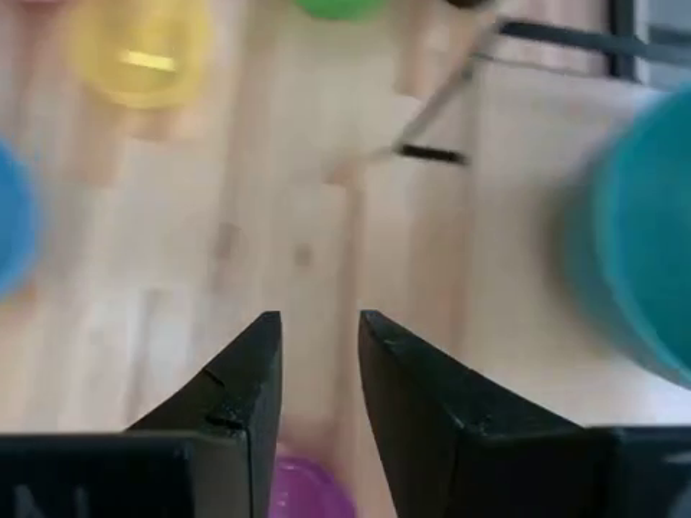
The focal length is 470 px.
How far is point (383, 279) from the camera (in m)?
0.408
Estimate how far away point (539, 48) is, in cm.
45.5
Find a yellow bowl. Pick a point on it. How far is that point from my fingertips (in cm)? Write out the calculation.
Where the fingertips would meet: pixel (331, 342), depth ≈ 10.9 cm
Yellow bowl: pixel (138, 55), depth ≈ 42.6 cm
Forward = object depth - fingertip depth = 42.6 - 10.9 = 31.7 cm
Right of the fingertips ≈ -14.4 cm
Down from the fingertips ≈ -20.8 cm
Straight-line distance = √(forward² + right² + down²) = √(31.7² + (-14.4)² + (-20.8)²) = 40.6 cm
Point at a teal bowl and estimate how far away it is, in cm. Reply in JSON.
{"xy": [657, 213], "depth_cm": 26.8}
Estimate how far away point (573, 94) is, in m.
0.284
